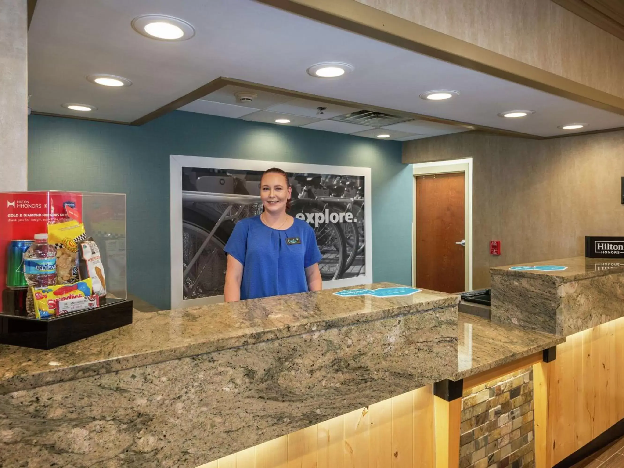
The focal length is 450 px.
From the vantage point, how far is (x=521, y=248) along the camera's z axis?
4.31 metres

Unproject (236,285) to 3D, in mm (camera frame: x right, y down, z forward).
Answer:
(-390, 268, 2311)

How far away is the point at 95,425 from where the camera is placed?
948 mm

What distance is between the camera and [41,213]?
3.63 feet

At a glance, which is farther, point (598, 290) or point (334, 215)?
point (334, 215)

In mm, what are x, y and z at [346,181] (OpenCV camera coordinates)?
(374, -570, 4830)

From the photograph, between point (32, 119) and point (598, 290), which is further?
point (32, 119)

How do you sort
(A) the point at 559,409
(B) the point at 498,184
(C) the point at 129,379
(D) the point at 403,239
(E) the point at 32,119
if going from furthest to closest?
(D) the point at 403,239, (B) the point at 498,184, (E) the point at 32,119, (A) the point at 559,409, (C) the point at 129,379

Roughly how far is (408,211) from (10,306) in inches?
190

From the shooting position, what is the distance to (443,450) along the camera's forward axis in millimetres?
1715

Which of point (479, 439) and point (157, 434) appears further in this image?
point (479, 439)

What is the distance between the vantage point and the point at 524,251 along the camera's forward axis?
4.27 m

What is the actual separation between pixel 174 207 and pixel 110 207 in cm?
248

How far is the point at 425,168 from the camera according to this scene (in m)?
5.96

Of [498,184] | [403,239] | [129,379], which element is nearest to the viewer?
[129,379]

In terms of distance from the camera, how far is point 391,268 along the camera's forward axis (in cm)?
533

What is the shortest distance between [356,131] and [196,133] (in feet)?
5.49

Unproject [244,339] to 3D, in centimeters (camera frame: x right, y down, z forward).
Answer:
(-17, 26, 111)

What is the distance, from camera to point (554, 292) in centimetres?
232

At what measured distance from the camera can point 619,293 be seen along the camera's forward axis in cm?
278

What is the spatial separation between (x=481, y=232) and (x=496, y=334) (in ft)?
8.29

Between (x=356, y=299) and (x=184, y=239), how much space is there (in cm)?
251

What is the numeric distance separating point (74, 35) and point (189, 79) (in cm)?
65
